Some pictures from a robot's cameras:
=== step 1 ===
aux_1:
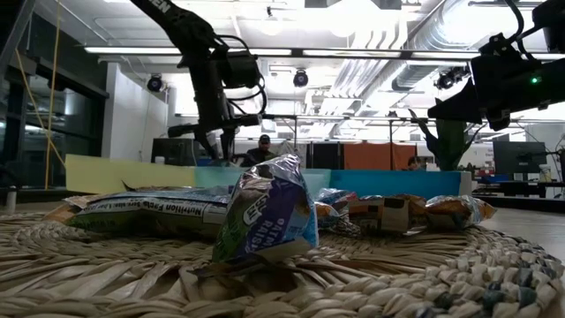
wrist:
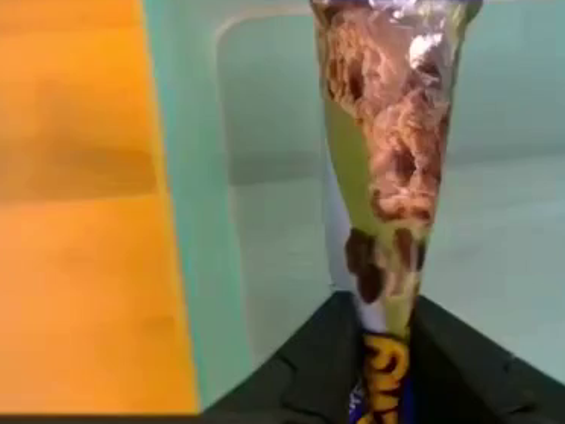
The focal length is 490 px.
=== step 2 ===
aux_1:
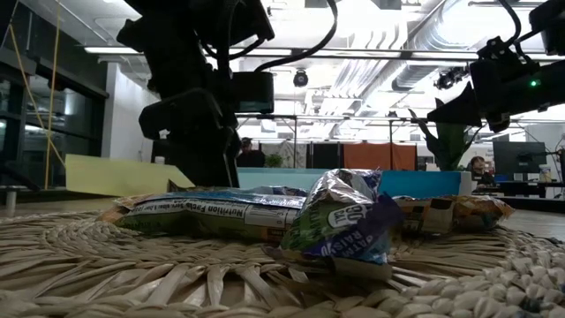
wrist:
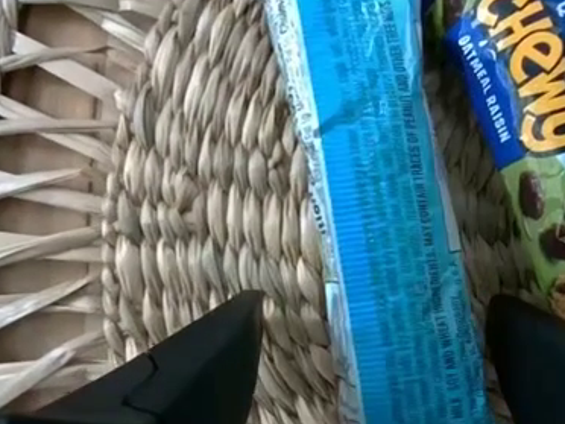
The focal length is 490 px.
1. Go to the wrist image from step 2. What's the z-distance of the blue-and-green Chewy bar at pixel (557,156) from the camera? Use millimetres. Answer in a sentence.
The camera's distance to the blue-and-green Chewy bar at pixel (557,156) comes out to 86 millimetres.
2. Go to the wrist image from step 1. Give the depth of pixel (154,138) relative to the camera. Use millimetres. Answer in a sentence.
The distance between the lens and pixel (154,138) is 187 millimetres.
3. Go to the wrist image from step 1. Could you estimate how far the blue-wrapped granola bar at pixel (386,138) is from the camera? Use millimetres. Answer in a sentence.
Measured from the camera, the blue-wrapped granola bar at pixel (386,138) is 80 millimetres away.
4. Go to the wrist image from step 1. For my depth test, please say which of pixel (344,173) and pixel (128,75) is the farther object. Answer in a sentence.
From the camera's viewpoint, the farther of pixel (344,173) and pixel (128,75) is pixel (128,75).
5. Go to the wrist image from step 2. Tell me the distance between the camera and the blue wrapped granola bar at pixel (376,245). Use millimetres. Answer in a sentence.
The distance between the lens and the blue wrapped granola bar at pixel (376,245) is 94 millimetres.
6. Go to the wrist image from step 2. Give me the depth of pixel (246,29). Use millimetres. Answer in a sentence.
Pixel (246,29) has a depth from the camera of 133 millimetres.
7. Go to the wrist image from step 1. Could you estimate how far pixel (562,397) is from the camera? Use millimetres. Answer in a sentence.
The camera's distance to pixel (562,397) comes out to 58 millimetres.
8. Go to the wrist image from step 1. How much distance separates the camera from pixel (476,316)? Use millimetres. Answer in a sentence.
The range from the camera to pixel (476,316) is 191 millimetres.
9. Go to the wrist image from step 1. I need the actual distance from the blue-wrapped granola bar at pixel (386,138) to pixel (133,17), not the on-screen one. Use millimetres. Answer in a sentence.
Pixel (133,17) lies at a distance from the blue-wrapped granola bar at pixel (386,138) of about 141 millimetres.
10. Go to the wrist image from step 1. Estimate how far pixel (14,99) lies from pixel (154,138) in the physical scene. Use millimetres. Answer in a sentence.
The actual distance between pixel (154,138) and pixel (14,99) is close to 49 millimetres.
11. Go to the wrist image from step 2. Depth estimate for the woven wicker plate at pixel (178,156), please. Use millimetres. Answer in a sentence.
The scene depth at the woven wicker plate at pixel (178,156) is 130 millimetres.
